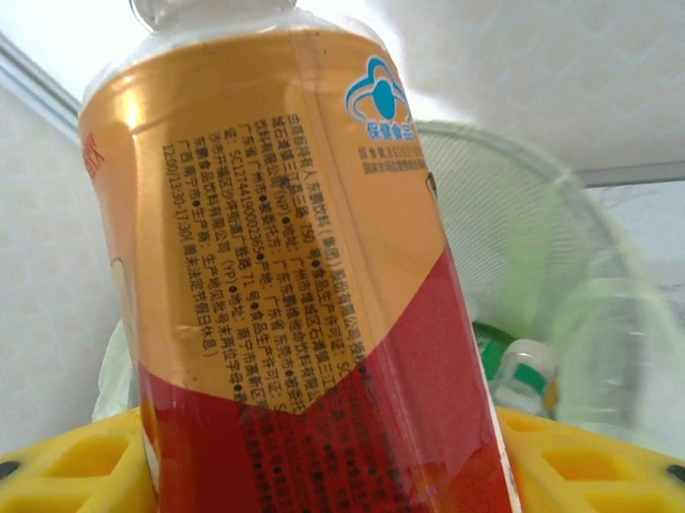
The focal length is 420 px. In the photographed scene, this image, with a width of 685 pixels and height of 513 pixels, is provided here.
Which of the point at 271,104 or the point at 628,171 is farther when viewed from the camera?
the point at 628,171

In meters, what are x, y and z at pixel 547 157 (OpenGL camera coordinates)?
(0.098, 0.049, -0.199)

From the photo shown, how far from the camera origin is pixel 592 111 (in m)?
0.443

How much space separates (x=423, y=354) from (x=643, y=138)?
0.532 meters

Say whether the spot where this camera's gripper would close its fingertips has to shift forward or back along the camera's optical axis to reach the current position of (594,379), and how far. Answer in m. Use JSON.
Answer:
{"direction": "forward", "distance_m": 0.057}

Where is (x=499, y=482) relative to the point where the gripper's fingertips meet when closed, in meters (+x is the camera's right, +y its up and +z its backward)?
(0.023, 0.002, 0.030)

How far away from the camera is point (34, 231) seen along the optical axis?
0.611 m

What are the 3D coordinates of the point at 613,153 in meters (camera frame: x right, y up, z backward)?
(0.316, 0.124, -0.486)

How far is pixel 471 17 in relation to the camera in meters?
0.383

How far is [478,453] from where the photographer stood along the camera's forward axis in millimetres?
62

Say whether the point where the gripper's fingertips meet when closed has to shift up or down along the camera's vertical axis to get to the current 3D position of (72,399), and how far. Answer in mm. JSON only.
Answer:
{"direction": "down", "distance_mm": 182}

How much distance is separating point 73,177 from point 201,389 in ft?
2.451

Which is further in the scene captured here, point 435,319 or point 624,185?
point 624,185

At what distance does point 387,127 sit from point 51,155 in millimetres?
737

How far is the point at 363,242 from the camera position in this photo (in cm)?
6.1

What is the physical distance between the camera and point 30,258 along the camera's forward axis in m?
0.604

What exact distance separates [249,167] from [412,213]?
0.026 m

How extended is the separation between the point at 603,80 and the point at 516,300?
245 millimetres

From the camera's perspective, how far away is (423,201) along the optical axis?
0.069 meters

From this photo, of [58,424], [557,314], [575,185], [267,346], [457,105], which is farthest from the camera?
[58,424]

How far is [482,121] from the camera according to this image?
48.7cm

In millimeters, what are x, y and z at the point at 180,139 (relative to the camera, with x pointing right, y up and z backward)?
(-23, 17, -61)

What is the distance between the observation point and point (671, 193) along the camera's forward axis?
447 millimetres

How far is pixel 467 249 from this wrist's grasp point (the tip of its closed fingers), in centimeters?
26.1

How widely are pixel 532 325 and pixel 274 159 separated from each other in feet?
1.160

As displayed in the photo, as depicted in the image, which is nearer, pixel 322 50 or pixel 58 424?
pixel 322 50

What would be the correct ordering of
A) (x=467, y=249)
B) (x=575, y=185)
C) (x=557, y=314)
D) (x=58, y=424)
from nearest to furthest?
(x=575, y=185) < (x=557, y=314) < (x=467, y=249) < (x=58, y=424)
